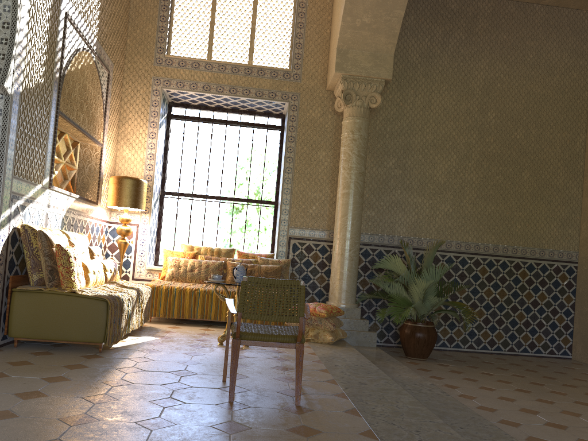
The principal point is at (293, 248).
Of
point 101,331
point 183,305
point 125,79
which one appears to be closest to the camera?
point 101,331

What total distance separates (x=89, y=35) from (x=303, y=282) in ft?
21.6

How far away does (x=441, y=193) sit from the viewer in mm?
11785

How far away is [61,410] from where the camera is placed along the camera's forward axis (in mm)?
4205

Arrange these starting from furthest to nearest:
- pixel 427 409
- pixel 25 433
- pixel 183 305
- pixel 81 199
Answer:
pixel 183 305
pixel 81 199
pixel 427 409
pixel 25 433

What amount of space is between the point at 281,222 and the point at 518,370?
18.8ft

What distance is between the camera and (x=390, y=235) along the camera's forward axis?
11639mm

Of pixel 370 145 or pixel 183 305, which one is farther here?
pixel 370 145

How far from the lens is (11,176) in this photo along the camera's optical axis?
20.9 feet

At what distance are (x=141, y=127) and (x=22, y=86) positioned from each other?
473 centimetres

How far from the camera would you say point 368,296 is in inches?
423

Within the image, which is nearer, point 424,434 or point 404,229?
point 424,434

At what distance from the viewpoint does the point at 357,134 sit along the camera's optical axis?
35.0 feet

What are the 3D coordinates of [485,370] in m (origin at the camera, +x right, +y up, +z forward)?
(3.65, -2.31, 9.70)

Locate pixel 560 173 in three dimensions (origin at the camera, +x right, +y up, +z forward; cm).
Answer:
(633, 179, 1207)

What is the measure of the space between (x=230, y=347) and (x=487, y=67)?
9004 mm

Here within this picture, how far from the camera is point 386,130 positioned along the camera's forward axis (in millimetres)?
11690

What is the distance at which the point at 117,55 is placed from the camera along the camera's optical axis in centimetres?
1057

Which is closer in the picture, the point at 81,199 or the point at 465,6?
the point at 81,199

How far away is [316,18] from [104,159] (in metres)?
5.71

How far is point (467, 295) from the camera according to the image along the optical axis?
38.7ft

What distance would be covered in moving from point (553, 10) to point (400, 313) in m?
8.54

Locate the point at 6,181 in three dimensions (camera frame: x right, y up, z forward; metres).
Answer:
(-3.52, 0.82, 6.22)
